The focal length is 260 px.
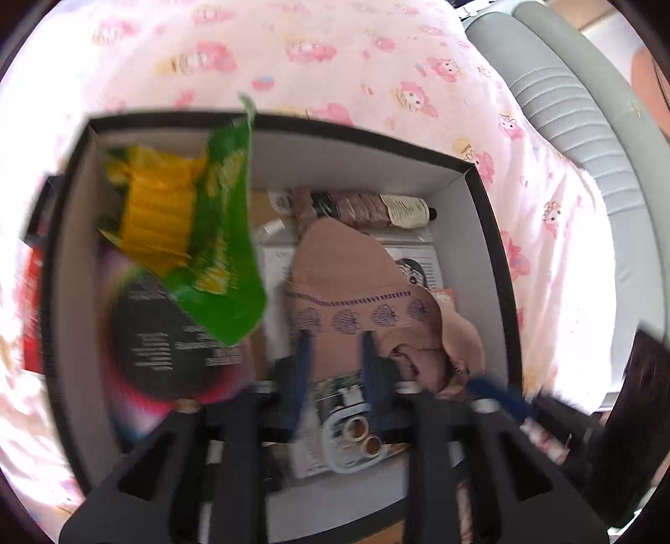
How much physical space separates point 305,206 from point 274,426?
164 mm

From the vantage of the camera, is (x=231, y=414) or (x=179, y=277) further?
(x=179, y=277)

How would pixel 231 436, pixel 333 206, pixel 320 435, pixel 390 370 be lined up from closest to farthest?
1. pixel 231 436
2. pixel 390 370
3. pixel 320 435
4. pixel 333 206

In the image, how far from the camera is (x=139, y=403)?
0.11m

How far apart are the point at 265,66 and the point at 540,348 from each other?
1.783ft

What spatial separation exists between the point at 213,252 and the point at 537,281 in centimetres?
41.6

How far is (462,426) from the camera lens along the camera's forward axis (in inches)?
2.36

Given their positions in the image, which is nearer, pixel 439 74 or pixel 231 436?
pixel 231 436

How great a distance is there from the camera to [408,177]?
20.9 centimetres

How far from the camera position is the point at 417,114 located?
1.050 ft

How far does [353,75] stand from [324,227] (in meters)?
0.27

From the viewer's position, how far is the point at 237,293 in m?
0.11

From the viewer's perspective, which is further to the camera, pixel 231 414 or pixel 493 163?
pixel 493 163

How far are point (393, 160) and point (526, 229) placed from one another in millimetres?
300

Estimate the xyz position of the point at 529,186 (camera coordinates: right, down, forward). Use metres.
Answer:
(0.343, -0.152, 0.334)

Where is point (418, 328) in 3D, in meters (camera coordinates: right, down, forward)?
(0.062, 0.040, 0.177)

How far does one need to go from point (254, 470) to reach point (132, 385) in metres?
0.13

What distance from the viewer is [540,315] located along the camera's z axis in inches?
11.39

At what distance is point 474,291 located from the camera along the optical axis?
21.2cm

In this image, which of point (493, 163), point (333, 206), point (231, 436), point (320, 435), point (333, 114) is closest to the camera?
point (231, 436)

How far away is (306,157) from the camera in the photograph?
0.544 ft

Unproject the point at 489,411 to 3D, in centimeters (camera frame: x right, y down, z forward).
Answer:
(5.0, 4.4, 6.2)

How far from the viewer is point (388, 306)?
0.18 meters
